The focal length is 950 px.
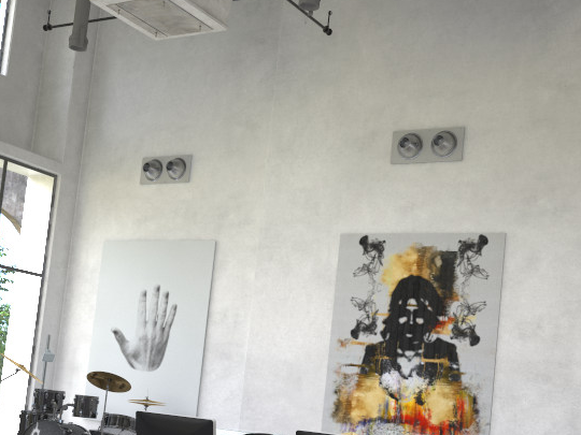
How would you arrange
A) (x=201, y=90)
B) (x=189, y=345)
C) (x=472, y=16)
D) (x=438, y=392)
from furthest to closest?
(x=201, y=90) > (x=189, y=345) > (x=472, y=16) > (x=438, y=392)

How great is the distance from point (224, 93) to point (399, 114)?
3.46 meters

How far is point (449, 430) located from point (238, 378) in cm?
365

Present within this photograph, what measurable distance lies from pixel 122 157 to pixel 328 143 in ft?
14.2

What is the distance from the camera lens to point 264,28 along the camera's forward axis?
15.3 m

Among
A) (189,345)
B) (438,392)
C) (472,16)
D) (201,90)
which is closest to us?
(438,392)

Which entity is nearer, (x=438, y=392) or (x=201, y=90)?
(x=438, y=392)

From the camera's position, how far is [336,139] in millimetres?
13588

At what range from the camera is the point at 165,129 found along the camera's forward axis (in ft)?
52.2

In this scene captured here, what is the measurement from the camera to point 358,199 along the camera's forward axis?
1318cm

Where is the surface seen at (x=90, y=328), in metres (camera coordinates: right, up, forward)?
(-3.37, -1.87, 15.82)

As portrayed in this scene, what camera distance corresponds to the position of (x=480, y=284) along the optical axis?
1197 cm

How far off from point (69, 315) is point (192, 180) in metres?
3.25

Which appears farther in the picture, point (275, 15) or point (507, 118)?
point (275, 15)

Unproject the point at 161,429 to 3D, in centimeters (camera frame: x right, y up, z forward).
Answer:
(-92, -151, 662)

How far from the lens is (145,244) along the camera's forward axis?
51.0 ft

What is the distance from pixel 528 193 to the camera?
39.2 ft

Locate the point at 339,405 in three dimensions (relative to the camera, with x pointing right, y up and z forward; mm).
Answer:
(662, -2543, 12596)

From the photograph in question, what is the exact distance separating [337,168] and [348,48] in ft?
5.74

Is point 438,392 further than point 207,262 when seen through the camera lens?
No

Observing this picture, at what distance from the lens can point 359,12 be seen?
13859 mm

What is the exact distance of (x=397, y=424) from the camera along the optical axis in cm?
1210

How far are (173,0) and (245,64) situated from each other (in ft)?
14.7
